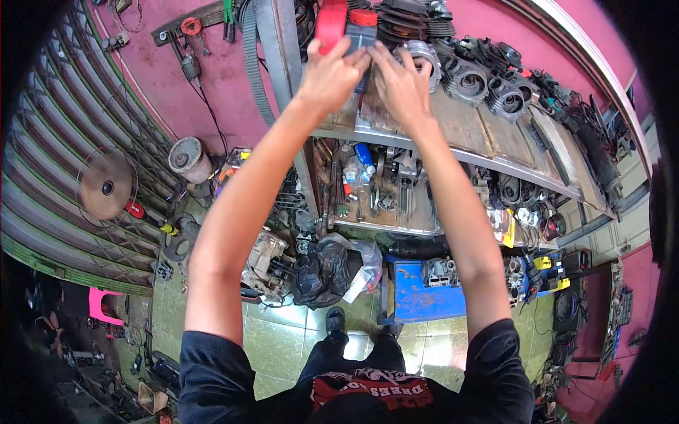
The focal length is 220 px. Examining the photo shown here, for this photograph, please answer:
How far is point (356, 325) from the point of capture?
1234mm

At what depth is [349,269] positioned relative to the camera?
1.178 meters

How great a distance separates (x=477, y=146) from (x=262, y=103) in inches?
17.87

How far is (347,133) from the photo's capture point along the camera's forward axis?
0.421 m

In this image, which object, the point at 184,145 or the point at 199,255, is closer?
the point at 199,255

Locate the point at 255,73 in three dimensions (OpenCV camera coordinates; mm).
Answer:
(-127, -226, 283)

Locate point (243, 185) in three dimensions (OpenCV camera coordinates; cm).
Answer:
(-10.4, -3.2, 23.7)

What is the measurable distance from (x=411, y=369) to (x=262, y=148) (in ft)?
4.940

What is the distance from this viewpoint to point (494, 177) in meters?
0.902

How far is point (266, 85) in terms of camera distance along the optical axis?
1.033 feet

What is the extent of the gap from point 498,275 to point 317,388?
11.39 inches

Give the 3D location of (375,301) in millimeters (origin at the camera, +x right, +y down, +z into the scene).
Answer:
(264, 559, 1289)

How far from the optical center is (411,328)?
1217 mm

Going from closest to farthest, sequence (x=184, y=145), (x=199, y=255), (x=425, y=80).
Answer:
(x=199, y=255) → (x=425, y=80) → (x=184, y=145)

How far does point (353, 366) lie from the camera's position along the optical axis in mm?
572

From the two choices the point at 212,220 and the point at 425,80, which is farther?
the point at 425,80

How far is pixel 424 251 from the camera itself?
123.6 centimetres

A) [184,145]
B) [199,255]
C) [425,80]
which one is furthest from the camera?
[184,145]

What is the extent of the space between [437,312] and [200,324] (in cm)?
93.5

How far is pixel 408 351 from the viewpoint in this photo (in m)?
1.124

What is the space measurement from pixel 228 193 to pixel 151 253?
5.811 ft

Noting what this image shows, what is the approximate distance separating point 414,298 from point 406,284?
0.244 feet
